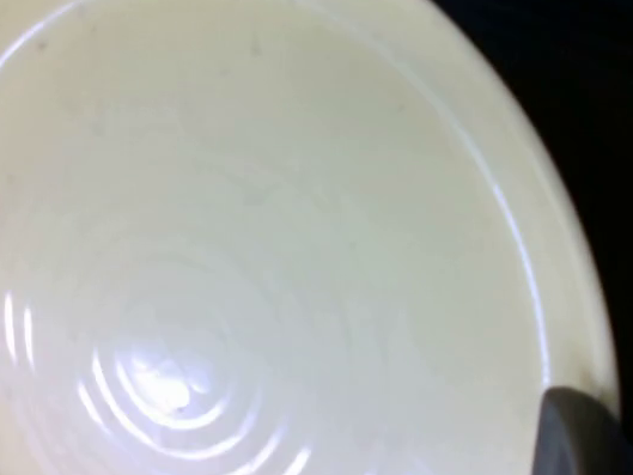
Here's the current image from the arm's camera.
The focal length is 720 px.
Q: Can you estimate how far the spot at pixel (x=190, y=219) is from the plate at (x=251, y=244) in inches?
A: 0.7
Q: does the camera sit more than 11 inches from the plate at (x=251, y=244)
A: no
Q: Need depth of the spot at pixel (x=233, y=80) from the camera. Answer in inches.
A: 6.6
